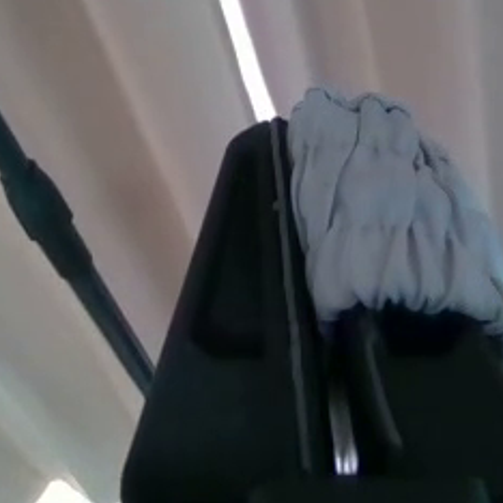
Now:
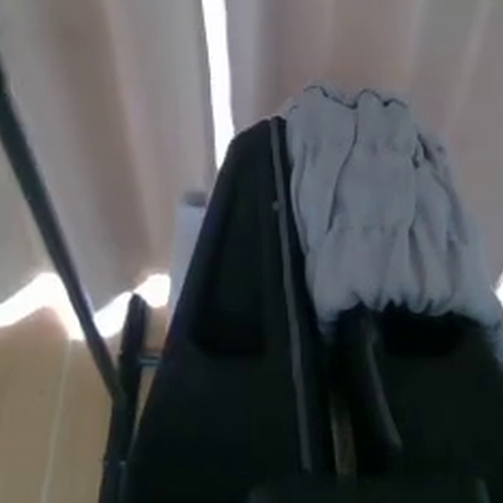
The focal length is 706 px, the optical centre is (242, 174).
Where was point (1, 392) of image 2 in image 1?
out of view
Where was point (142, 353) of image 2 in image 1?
out of view
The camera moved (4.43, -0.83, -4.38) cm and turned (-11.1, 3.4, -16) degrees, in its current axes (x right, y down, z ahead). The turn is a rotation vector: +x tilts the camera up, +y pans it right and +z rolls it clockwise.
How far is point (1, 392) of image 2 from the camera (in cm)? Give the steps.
Match in image 1: out of view, so can't triangulate
Depth by eye ≈ 118.4 cm
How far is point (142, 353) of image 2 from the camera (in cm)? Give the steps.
Match in image 1: out of view, so can't triangulate
Depth by eye ≈ 120.1 cm
